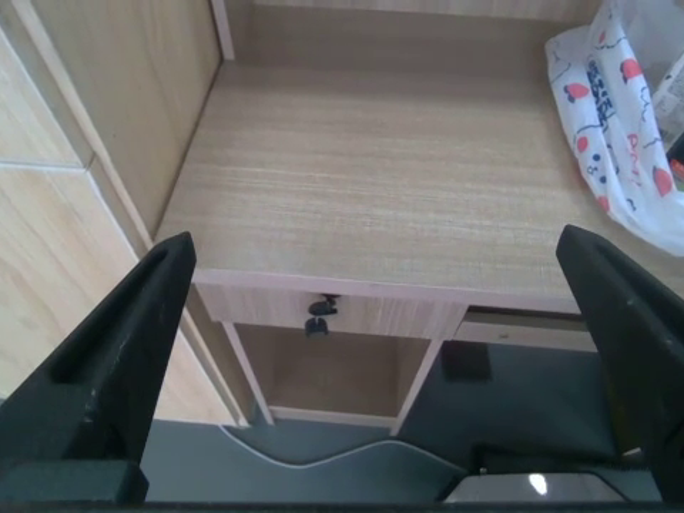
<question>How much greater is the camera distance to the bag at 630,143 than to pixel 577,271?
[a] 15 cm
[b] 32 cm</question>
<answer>[b] 32 cm</answer>
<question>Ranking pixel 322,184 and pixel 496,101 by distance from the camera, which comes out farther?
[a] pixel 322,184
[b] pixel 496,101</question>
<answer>[b] pixel 496,101</answer>
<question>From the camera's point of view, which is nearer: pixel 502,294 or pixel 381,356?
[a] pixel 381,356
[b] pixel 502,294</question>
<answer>[b] pixel 502,294</answer>
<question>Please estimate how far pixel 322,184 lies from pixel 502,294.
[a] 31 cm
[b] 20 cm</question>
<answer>[b] 20 cm</answer>
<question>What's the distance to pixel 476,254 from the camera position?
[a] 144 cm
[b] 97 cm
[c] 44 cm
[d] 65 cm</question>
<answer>[c] 44 cm</answer>
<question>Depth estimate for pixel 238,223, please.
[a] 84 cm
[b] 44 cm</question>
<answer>[b] 44 cm</answer>
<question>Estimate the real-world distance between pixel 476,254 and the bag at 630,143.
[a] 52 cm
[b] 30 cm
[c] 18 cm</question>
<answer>[c] 18 cm</answer>
